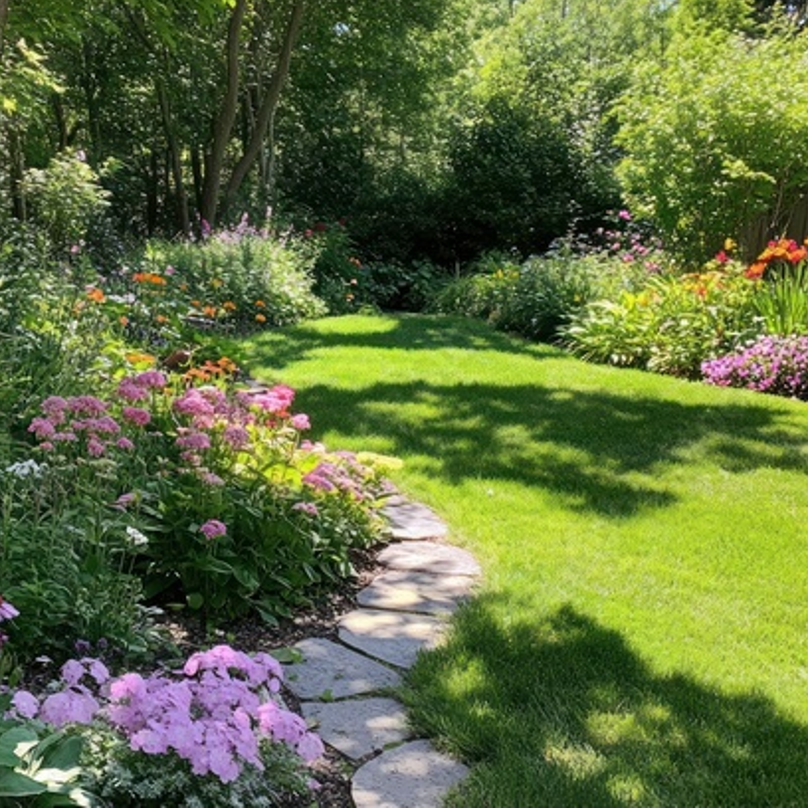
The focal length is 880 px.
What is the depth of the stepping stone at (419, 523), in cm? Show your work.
Opposite edges: (386, 525), (445, 523)
True size ≈ 26.9 cm
Size in pixels = sqrt((445 - 386)^2 + (525 - 523)^2) = 59 px
Distance from the camera = focal length * true size / size in pixels = 880 * 26.9 / 59 = 401.2 cm
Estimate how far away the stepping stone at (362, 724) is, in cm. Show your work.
Opposite edges: (307, 722), (406, 713)
True size ≈ 26.7 cm
Size in pixels = sqrt((406 - 307)^2 + (722 - 713)^2) = 99 px
Distance from the camera = focal length * true size / size in pixels = 880 * 26.7 / 99 = 237.3 cm
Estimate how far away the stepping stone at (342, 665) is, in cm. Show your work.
Opposite edges: (284, 677), (401, 677)
True size ≈ 35.1 cm
Size in pixels = 401 - 284 = 117 px
Distance from the camera = focal length * true size / size in pixels = 880 * 35.1 / 117 = 264.0 cm
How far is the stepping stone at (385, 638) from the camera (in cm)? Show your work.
Opposite edges: (339, 627), (442, 642)
True size ≈ 34.6 cm
Size in pixels = sqrt((442 - 339)^2 + (642 - 627)^2) = 104 px
Distance from the camera = focal length * true size / size in pixels = 880 * 34.6 / 104 = 292.8 cm
